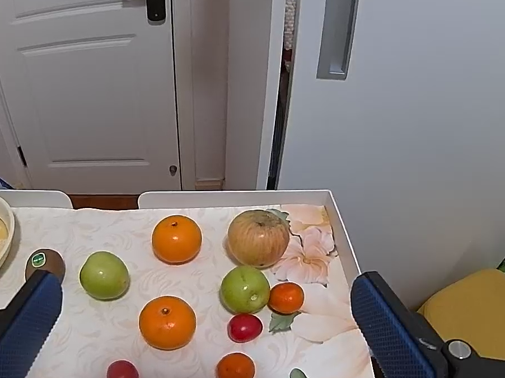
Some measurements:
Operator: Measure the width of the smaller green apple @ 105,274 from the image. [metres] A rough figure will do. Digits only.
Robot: 0.06
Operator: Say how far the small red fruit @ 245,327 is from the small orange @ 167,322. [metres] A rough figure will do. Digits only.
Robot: 0.08
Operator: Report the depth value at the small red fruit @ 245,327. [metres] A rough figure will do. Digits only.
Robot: 0.32
